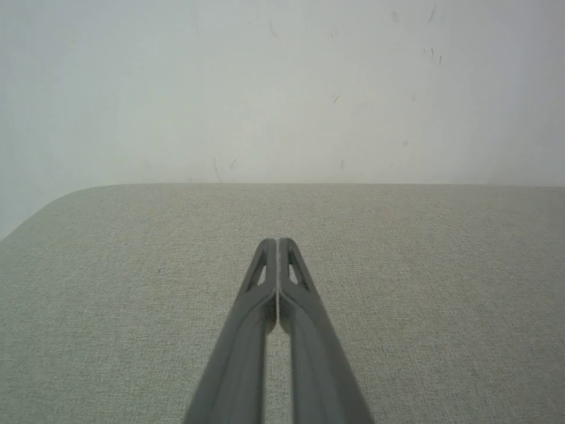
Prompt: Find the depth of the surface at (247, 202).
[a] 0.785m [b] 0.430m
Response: b

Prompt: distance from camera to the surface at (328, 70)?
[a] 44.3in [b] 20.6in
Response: b

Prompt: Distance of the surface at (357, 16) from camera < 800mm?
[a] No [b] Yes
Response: b

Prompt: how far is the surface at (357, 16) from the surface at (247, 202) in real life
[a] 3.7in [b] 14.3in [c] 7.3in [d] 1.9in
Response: b

